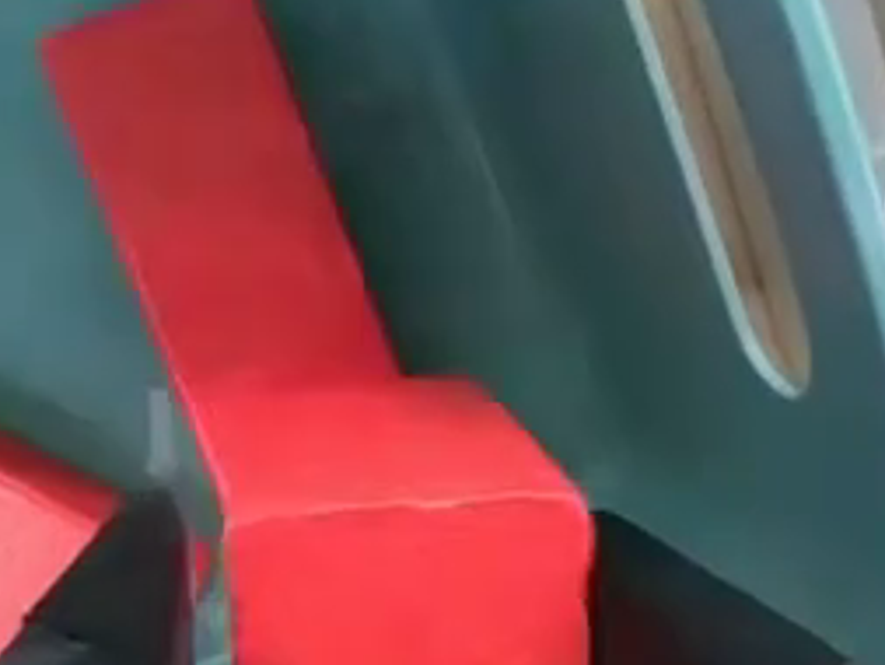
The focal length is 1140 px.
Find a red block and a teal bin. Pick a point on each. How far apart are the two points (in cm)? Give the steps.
Red block: pixel (400, 610), depth ≈ 8.8 cm
Teal bin: pixel (785, 64), depth ≈ 8.5 cm
Difference in the image plane ≈ 5.1 cm
Depth difference = 8.8 − 8.5 = 0.3 cm
Straight-line distance = √(difference in the image plane² + depth difference²) = √(5.1² + 0.3²) = 5.1 cm
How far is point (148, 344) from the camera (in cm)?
16.1
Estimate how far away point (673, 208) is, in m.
0.12
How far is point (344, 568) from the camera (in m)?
0.09
